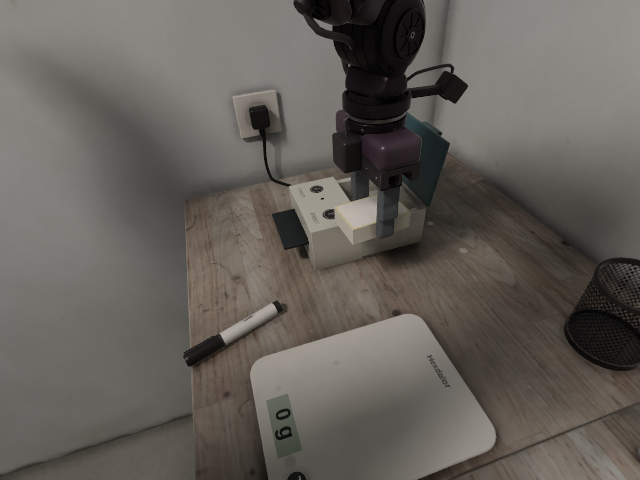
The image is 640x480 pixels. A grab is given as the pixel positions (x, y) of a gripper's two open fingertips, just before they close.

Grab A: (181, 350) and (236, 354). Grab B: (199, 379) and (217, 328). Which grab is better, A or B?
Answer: B

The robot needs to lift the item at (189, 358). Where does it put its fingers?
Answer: [[227, 320], [248, 349]]

